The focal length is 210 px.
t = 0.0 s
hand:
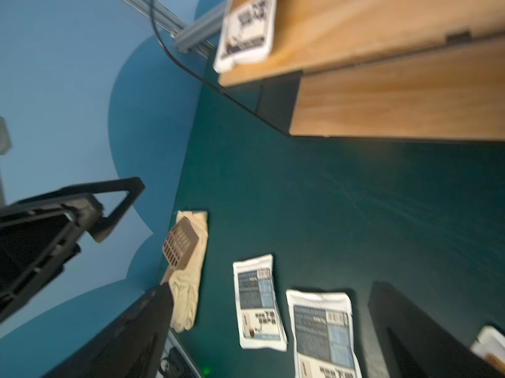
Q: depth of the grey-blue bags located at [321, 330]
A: 0.28 meters.
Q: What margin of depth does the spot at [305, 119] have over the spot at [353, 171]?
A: 0.06 meters.
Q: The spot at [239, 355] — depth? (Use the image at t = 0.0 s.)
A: 0.38 meters.
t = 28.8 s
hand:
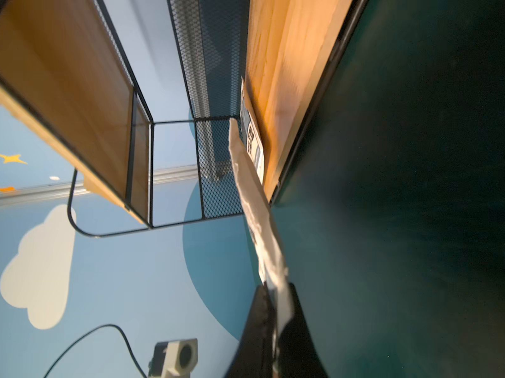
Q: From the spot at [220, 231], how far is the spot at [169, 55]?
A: 0.50 meters.
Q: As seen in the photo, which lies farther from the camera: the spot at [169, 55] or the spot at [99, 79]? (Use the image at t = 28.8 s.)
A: The spot at [169, 55].
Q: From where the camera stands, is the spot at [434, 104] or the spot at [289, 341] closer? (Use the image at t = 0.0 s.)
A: The spot at [434, 104].
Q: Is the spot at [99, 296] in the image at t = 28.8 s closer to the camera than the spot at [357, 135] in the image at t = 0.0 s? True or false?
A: False.
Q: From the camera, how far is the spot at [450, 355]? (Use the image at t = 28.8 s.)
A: 0.08 meters.
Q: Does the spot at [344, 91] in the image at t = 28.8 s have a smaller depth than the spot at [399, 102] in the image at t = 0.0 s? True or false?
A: True.
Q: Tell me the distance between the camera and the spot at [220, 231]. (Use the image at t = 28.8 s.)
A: 0.74 meters.
